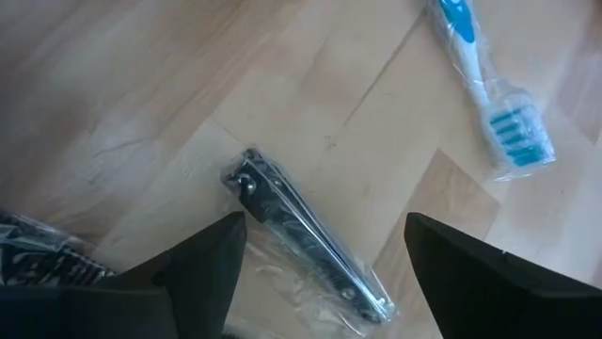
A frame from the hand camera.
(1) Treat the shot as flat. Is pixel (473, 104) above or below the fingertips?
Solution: Above.
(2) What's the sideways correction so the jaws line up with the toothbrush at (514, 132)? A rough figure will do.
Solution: Right by 0.09 m.
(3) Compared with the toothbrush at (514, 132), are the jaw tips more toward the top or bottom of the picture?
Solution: Bottom.
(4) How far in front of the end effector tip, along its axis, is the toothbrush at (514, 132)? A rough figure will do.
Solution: 0.04 m.
